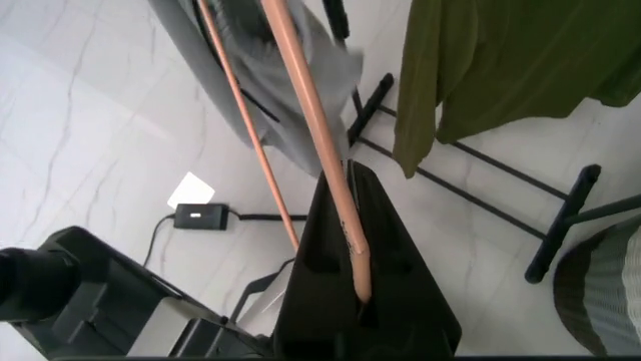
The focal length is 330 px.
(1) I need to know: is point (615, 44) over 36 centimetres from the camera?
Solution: yep
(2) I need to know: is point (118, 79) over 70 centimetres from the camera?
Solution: yep
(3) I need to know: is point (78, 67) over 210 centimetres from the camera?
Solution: nope
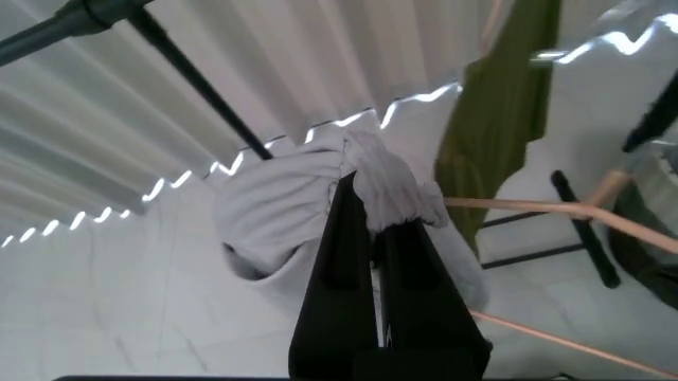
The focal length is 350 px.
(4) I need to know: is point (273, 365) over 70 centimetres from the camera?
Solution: yep
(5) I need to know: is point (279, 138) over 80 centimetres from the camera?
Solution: yep
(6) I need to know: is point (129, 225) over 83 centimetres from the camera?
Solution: yep
